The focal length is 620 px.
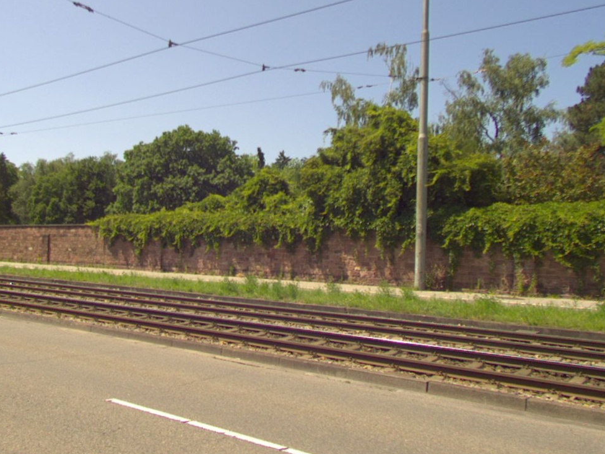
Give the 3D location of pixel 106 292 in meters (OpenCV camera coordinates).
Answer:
(-6.57, 2.14, 20.02)

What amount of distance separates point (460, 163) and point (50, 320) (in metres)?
16.4

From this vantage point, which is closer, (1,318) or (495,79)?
(1,318)

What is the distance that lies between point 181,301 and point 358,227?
7.19 meters

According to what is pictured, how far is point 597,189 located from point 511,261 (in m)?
4.49

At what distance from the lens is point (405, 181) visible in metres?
21.4

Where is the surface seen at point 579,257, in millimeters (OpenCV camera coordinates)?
(7593, 806, 18912)

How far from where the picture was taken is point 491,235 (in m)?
20.0

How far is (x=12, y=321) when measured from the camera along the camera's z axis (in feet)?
38.7

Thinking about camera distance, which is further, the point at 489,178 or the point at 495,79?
the point at 495,79

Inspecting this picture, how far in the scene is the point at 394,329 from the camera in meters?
13.8

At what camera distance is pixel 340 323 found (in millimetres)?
14374

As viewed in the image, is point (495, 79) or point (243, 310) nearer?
point (243, 310)

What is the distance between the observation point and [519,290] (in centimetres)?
1971

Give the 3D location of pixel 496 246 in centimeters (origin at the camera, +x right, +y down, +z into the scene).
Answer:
(572, 56, 1999)

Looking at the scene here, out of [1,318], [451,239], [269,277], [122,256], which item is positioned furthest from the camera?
[122,256]

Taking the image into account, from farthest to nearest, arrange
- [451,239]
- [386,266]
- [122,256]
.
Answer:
[122,256], [386,266], [451,239]

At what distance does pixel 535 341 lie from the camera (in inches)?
496

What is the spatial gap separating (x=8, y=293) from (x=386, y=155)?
13.6 meters

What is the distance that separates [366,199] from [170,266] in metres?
9.42

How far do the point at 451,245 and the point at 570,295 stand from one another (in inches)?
136

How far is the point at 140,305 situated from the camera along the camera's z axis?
58.9 feet

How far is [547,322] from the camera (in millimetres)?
13959
